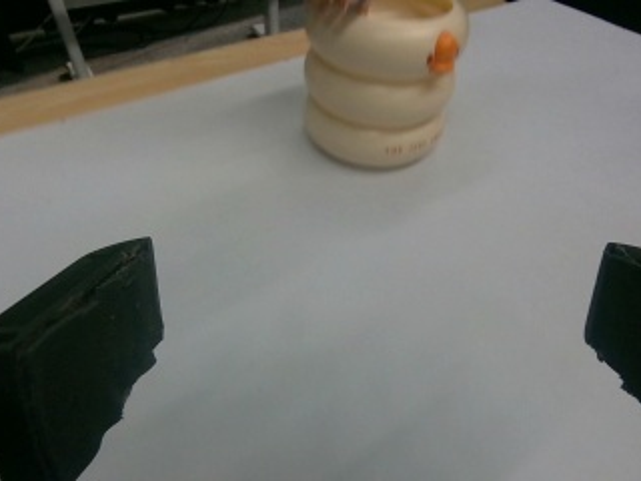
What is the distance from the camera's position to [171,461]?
0.17 metres

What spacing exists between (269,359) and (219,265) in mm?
64

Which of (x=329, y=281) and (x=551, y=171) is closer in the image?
(x=329, y=281)

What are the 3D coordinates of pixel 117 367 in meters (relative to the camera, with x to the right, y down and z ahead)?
(-0.033, 0.021, 0.072)

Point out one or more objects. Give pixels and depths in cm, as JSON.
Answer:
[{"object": "cup", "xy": [381, 85], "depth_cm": 25.8}]

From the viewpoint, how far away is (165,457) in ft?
0.57

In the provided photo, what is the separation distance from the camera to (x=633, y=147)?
34.1 cm

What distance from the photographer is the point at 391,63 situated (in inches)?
9.61

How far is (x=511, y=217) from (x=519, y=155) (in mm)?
74

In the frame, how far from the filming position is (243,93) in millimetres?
370

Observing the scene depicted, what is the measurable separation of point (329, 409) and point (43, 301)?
0.15 metres

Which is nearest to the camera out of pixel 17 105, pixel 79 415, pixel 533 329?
pixel 79 415

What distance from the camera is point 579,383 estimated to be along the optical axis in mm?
202

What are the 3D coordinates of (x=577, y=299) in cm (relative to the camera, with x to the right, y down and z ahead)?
(14.3, 3.3, 23.6)

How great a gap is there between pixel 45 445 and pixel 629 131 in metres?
0.44

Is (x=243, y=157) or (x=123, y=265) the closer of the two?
(x=123, y=265)

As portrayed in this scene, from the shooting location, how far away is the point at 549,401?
7.71 inches

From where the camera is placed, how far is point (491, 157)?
12.73 inches
